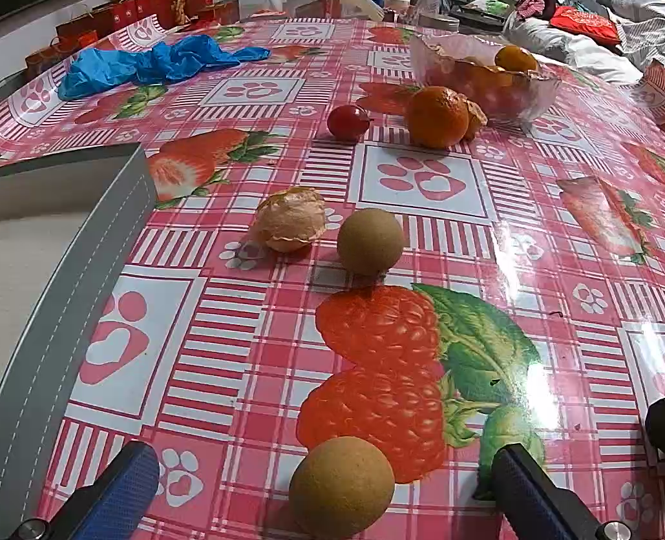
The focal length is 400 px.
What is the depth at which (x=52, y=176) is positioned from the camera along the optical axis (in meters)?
0.175

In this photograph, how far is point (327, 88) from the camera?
1.006 feet

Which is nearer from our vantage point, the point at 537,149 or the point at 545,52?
the point at 537,149

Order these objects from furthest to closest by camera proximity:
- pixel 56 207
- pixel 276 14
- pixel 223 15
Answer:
pixel 223 15
pixel 276 14
pixel 56 207

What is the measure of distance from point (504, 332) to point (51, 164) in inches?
9.17

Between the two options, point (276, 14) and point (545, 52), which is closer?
point (276, 14)

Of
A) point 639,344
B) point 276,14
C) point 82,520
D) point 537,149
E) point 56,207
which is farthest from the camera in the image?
point 276,14

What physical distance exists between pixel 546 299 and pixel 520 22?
2.592 meters

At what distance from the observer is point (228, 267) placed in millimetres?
160

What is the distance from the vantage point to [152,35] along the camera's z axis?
1.606 feet

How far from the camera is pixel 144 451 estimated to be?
0.298ft

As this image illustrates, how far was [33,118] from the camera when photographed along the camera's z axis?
298 mm

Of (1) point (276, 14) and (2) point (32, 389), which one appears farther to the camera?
(1) point (276, 14)

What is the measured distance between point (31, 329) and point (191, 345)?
0.057 meters

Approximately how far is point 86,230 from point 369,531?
0.138m

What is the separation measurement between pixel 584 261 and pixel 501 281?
0.189 feet

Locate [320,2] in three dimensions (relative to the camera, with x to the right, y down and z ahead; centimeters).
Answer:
(-1.9, -52.6, 65.0)

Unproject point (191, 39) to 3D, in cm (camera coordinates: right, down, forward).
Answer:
(-14.7, -25.5, 36.1)

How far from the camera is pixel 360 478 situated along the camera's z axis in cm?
8.3

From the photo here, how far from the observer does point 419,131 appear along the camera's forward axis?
8.92 inches

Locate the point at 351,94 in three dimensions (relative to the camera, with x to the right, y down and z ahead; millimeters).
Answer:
(16, -141, 298)

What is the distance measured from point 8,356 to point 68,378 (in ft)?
0.136

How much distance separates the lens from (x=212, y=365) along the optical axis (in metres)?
0.128
